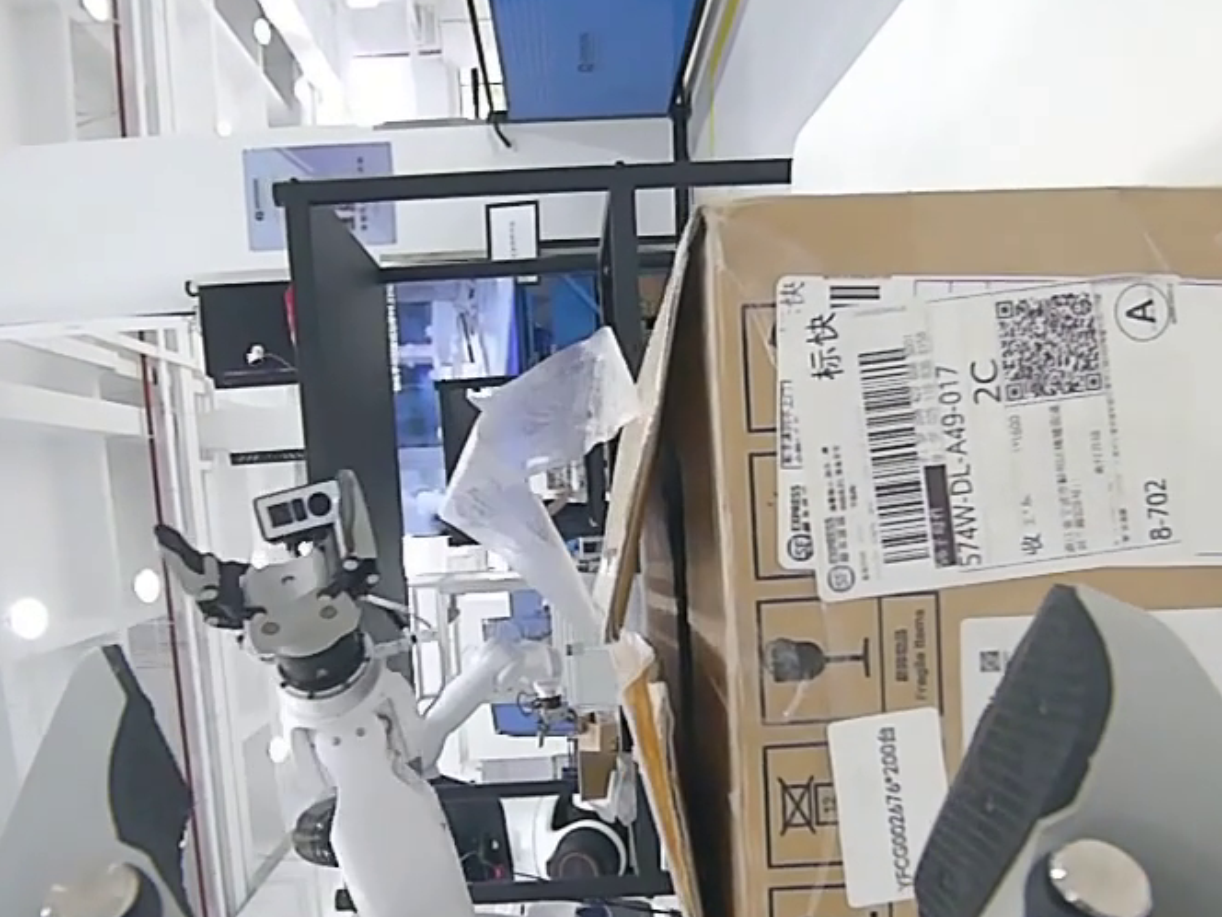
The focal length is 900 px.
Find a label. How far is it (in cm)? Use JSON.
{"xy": [886, 757], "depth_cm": 23.5}
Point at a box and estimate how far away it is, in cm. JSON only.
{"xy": [1140, 372], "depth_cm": 23.1}
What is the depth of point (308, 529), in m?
0.648
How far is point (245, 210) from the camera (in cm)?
387.5
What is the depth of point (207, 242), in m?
3.886
